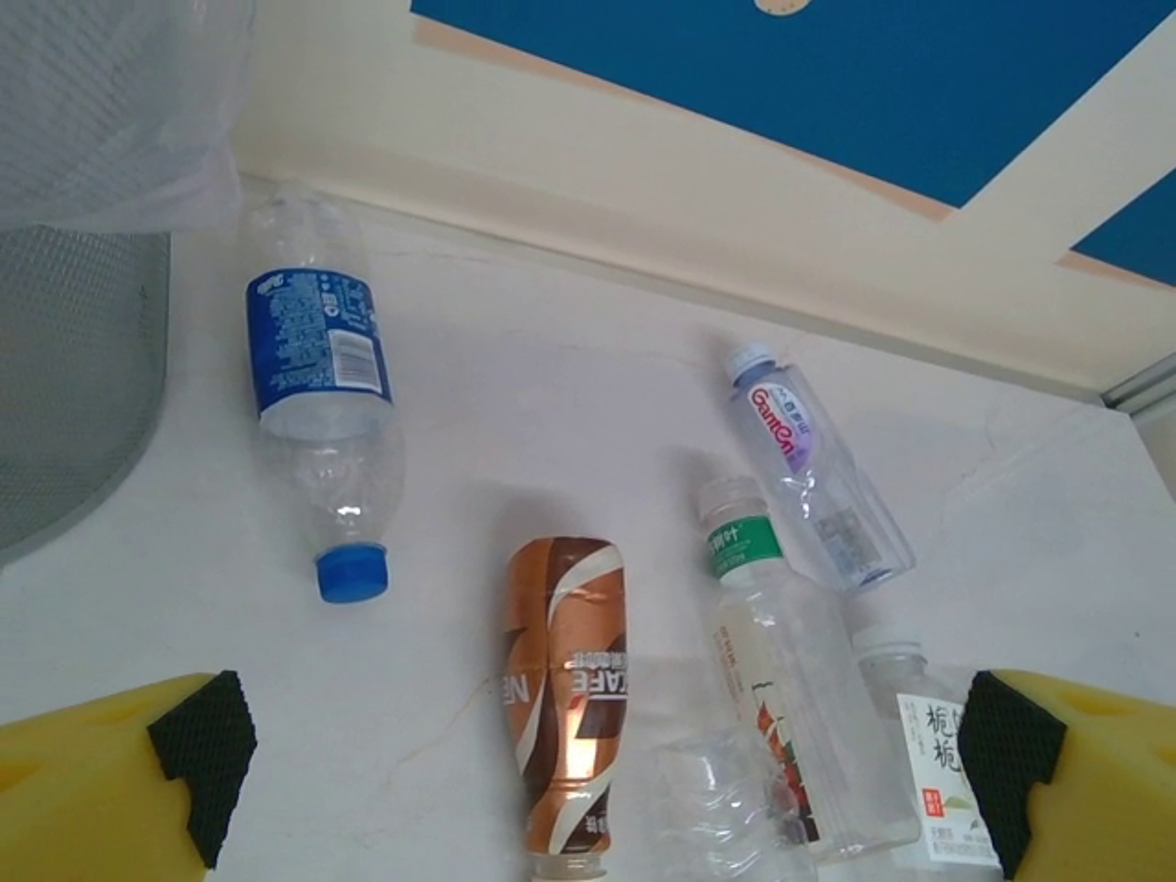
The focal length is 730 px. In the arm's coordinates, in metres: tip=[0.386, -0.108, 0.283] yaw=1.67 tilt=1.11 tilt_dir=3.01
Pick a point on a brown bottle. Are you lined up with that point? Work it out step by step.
Brown bottle: at (572, 682)
Going straight down, the gripper lands at: (335, 865)
Offset right in the picture ≈ 0.081 m
Offset up in the picture ≈ 0.069 m
Picture right, in the arm's axes = (cos(yaw), sin(yaw)) = (cos(1.67), sin(1.67)) = (-0.099, 0.995)
Picture up, in the arm's axes = (-sin(yaw), cos(yaw)) = (-0.995, -0.099)
Move = offset right × picture right + offset up × picture up = 0.081 × (-0.099, 0.995) + 0.069 × (-0.995, -0.099) = (-0.077, 0.074) m
New position = tip + move = (0.386, -0.108) + (-0.077, 0.074) = (0.309, -0.034) m
Length of the move = √((-0.077)² + 0.074²) = 0.107 m
Lined up (within 0.02 m)? 0.107 ≥ 0.02, so no
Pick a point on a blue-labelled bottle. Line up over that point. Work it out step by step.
Blue-labelled bottle: at (322, 414)
Going straight down, the gripper lands at: (335, 865)
Offset right in the picture ≈ -0.046 m
Offset up in the picture ≈ 0.182 m
Picture right, in the arm's axes = (cos(yaw), sin(yaw)) = (cos(1.67), sin(1.67)) = (-0.099, 0.995)
Picture up, in the arm's axes = (-sin(yaw), cos(yaw)) = (-0.995, -0.099)
Move = offset right × picture right + offset up × picture up = -0.046 × (-0.099, 0.995) + 0.182 × (-0.995, -0.099) = (-0.177, -0.064) m
New position = tip + move = (0.386, -0.108) + (-0.177, -0.064) = (0.209, -0.172) m
Length of the move = √((-0.177)² + (-0.064)²) = 0.188 m
Lined up before the move (within 0.02 m)? 0.188 ≥ 0.02, so no
